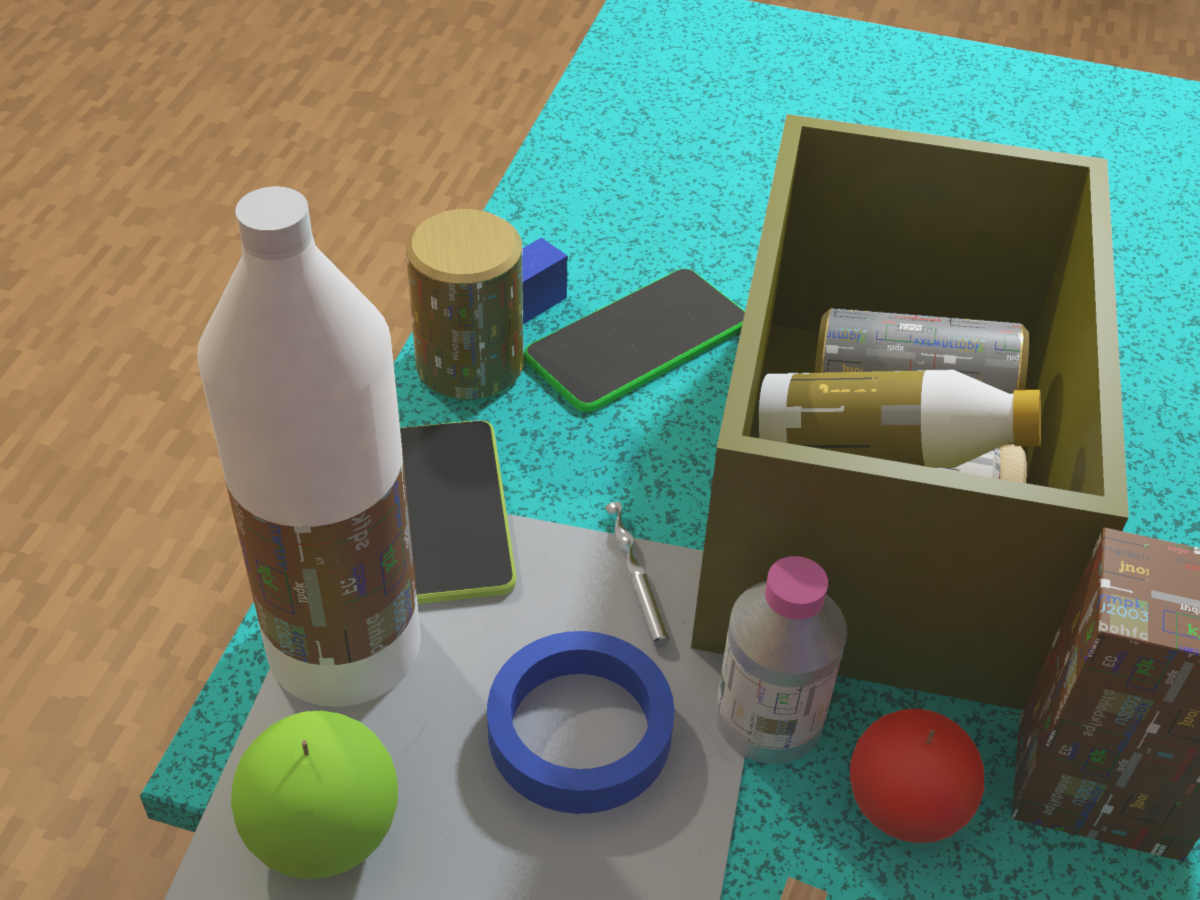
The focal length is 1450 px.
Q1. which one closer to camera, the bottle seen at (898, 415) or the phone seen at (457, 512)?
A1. The bottle

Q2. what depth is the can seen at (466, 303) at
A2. 35.9 inches

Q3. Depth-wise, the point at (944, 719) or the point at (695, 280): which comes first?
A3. The point at (944, 719)

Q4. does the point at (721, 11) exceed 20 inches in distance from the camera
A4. Yes

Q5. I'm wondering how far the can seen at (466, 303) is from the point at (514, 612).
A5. 7.8 inches

